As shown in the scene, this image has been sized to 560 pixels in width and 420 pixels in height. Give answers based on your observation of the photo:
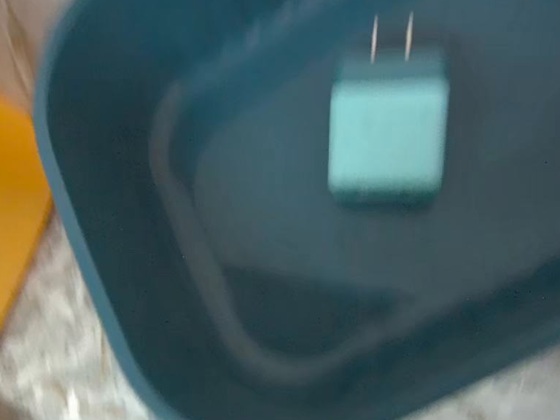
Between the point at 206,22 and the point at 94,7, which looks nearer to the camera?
the point at 94,7

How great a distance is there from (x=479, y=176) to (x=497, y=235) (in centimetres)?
2.3

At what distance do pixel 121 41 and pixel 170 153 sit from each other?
0.051m

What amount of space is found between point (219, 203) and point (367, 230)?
66mm

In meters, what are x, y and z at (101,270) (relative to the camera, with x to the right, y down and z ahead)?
(-0.057, 0.019, 0.156)

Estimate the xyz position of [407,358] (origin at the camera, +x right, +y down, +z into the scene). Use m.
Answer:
(0.047, 0.052, 0.180)

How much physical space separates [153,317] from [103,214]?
0.038 metres

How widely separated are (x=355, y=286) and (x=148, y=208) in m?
0.094

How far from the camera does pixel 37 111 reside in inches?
6.65

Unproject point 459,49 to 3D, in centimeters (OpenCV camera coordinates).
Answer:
(7.4, -6.1, 20.9)

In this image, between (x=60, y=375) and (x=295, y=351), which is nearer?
(x=295, y=351)

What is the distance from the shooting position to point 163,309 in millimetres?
181

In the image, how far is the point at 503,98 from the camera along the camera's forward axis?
7.91 inches

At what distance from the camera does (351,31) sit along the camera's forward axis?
0.722ft

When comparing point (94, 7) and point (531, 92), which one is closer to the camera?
point (94, 7)

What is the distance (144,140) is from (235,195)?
0.048m

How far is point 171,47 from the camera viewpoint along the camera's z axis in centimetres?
21.1

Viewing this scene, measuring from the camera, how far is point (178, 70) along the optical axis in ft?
0.729

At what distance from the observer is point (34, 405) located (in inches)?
8.86

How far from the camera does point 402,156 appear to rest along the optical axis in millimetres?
178

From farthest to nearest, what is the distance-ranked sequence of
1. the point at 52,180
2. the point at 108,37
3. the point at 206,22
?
the point at 206,22
the point at 108,37
the point at 52,180

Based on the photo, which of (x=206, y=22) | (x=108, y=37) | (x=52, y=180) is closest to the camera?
(x=52, y=180)

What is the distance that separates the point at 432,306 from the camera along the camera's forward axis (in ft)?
0.629
